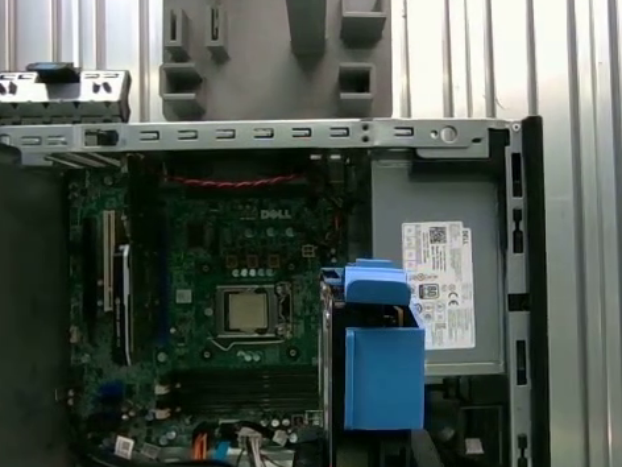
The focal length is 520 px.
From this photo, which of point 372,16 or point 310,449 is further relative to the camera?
point 372,16

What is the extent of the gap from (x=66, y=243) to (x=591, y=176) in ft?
1.56

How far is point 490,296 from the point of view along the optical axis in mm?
312

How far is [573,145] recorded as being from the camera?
0.47 meters

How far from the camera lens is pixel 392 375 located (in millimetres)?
126

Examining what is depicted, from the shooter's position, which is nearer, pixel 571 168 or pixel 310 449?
pixel 310 449

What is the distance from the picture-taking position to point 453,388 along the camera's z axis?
1.499 feet

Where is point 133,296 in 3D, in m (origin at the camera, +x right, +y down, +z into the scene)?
(-0.131, 0.046, 0.390)

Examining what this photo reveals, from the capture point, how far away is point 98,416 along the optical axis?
445 millimetres

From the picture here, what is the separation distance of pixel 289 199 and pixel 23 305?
0.718 feet

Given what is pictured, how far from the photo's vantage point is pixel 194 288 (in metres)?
0.46

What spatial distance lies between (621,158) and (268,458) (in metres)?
0.41

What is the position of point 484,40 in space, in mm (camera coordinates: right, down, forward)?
(161, -180, 477)

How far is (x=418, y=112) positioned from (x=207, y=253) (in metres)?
0.23

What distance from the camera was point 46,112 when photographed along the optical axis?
35.0 cm

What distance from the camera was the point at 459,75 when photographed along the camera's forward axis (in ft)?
1.56

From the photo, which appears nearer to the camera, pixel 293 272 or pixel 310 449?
pixel 310 449
